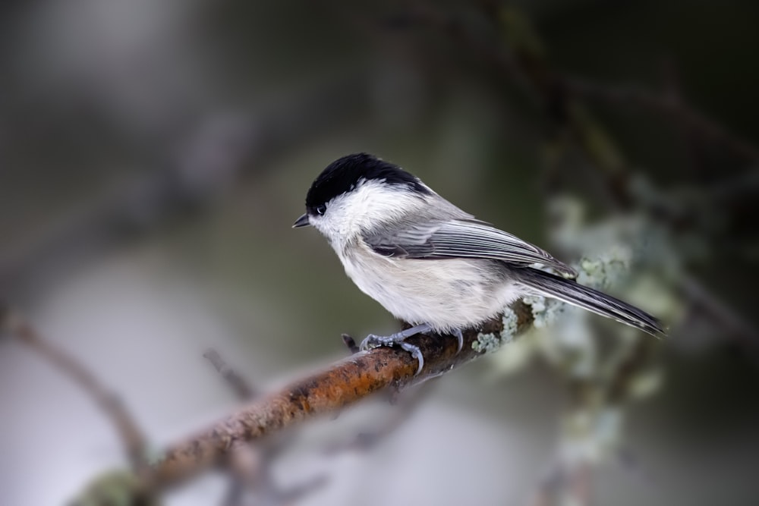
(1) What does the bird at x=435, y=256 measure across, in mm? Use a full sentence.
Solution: The true width of the bird at x=435, y=256 is 43 millimetres.
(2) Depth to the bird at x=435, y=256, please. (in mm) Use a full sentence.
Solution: Relative to the camera, the bird at x=435, y=256 sits at a depth of 310 millimetres.
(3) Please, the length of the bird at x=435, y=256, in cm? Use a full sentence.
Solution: The longest measurement of the bird at x=435, y=256 is around 11.0 centimetres.
